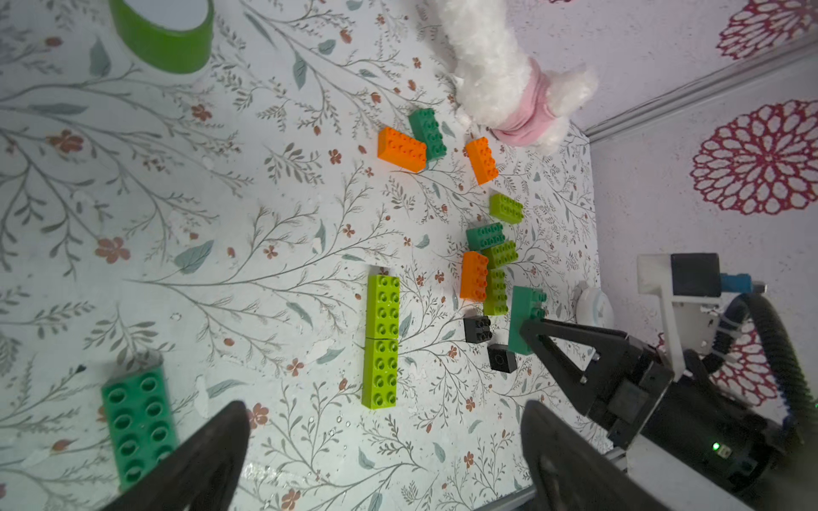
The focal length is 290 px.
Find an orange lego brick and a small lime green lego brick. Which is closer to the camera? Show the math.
Orange lego brick: at (401, 150), depth: about 34.9 cm
Small lime green lego brick: at (384, 286), depth: about 31.3 cm
Comparison: 31.3 < 34.9
Answer: small lime green lego brick
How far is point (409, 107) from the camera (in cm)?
39.7
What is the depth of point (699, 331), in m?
0.204
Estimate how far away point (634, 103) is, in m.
0.701
